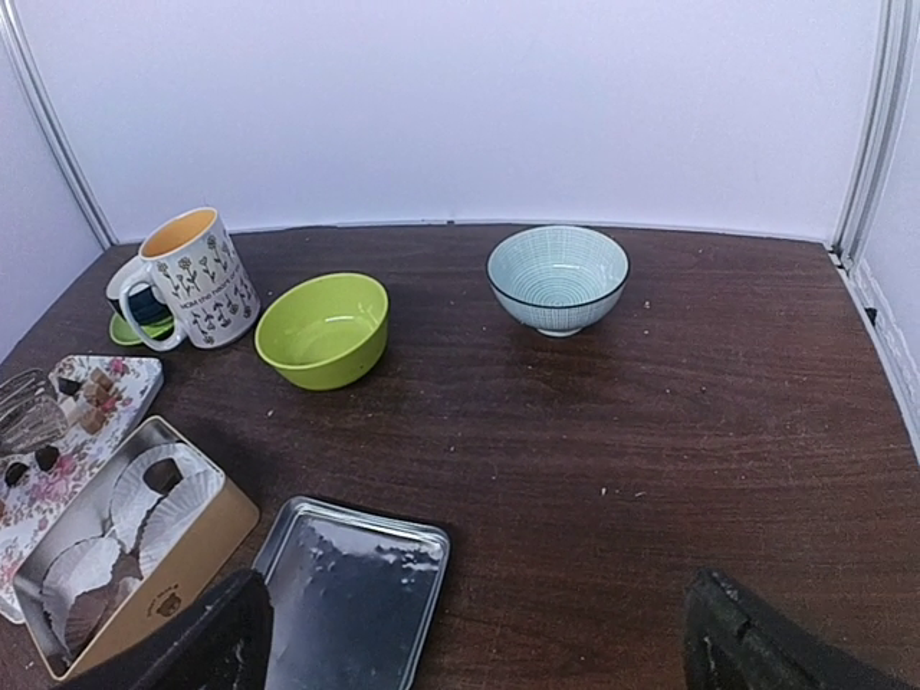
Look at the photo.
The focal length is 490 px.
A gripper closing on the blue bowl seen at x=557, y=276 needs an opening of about 104 mm.
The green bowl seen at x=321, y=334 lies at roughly 420 mm from the camera.
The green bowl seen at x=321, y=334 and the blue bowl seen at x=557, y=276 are 213 mm apart.
